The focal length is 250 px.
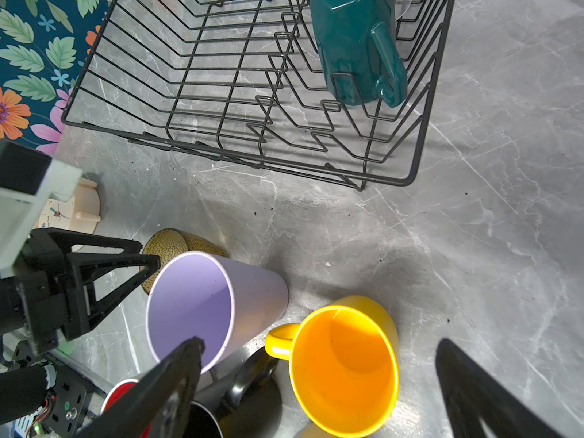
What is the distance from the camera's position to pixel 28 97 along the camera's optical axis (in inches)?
23.56

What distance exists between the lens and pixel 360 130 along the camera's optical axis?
1.003 ft

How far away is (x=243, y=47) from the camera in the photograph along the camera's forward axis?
41.7 centimetres

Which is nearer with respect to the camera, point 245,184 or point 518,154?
point 518,154

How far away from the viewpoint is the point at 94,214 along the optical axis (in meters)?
0.467

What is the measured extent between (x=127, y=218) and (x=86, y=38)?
53.0 centimetres

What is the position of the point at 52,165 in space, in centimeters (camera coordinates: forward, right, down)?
(21.1, -18.6, -4.0)

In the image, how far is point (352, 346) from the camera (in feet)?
0.853

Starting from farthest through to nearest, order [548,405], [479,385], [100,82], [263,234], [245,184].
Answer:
[100,82], [245,184], [263,234], [548,405], [479,385]

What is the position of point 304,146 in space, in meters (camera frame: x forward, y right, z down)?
(0.327, 0.020, -0.091)

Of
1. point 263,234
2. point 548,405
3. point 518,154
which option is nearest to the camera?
point 548,405

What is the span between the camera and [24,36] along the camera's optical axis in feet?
1.890

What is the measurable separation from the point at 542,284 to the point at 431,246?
9.7 cm

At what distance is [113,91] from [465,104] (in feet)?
2.137

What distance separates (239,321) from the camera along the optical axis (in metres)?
0.194

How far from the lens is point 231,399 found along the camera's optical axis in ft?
0.744

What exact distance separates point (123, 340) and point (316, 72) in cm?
46.9

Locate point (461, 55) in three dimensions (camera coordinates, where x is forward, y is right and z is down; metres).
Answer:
(0.272, 0.205, -0.186)

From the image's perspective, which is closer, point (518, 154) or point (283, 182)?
point (518, 154)

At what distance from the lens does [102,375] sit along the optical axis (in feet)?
1.323

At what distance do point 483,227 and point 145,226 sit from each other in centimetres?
47.7

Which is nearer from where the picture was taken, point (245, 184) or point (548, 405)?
point (548, 405)

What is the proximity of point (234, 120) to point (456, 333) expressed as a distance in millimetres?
385
